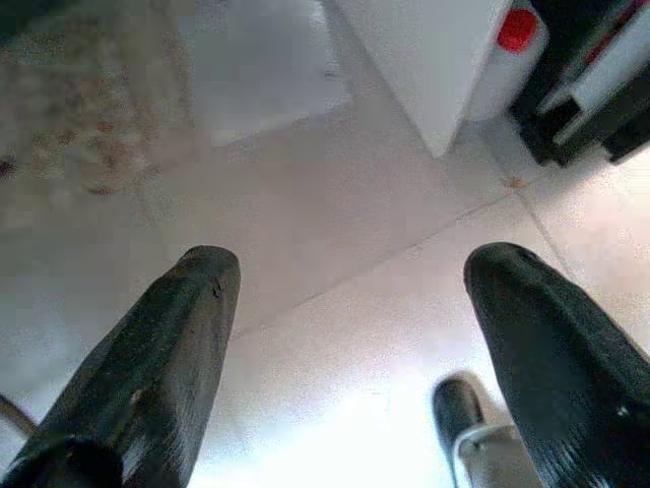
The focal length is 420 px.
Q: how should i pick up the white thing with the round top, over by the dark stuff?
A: keep it upright and grip its sides gently
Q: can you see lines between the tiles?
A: yes, there are thin lines running between them.
Q: Compared with point (191, 137), is point (280, 461) closer to the camera?
A: yes
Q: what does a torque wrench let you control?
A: how tightly a bolt is turned
Q: Of point (183, 272) and the pale tiled floor @ (335, 295), which sits deeper in the scene?
A: the pale tiled floor @ (335, 295)
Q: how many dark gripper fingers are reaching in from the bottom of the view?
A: two
Q: What's the camera depth reading for point (560, 210)?
A: around 650 mm
Q: Depth to point (424, 405), please.
A: around 613 mm
